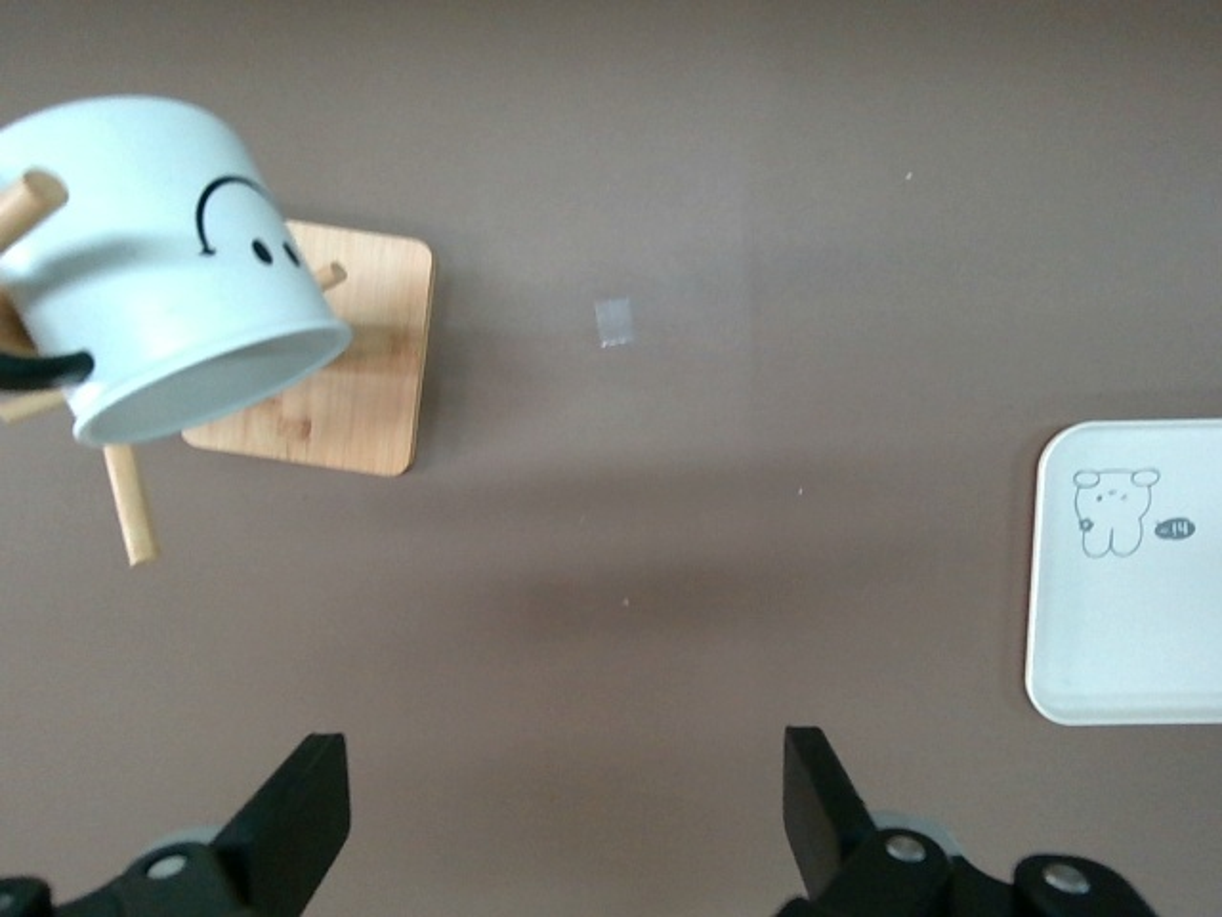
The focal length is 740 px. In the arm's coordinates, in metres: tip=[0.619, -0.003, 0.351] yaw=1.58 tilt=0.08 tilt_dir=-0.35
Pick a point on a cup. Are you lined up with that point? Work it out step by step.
Cup: at (172, 258)
Spot straight below the gripper: (616, 474)
Gap right in the image ≈ -0.127 m
Gap up in the image ≈ 0.116 m
Image right, in the arm's axes = (cos(yaw), sin(yaw)) = (cos(1.58), sin(1.58)) = (-0.009, 1.000)
Image up, in the arm's axes = (-sin(yaw), cos(yaw)) = (-1.000, -0.009)
Move = gap right × image right + gap up × image up = -0.127 × (-0.009, 1.000) + 0.116 × (-1.000, -0.009) = (-0.115, -0.128) m
Target = tip + move = (0.619, -0.003) + (-0.115, -0.128) = (0.504, -0.131) m
Length of the move = √((-0.115)² + (-0.128)²) = 0.172 m
Lined up (within 0.02 m)? 0.172 ≥ 0.02, so no
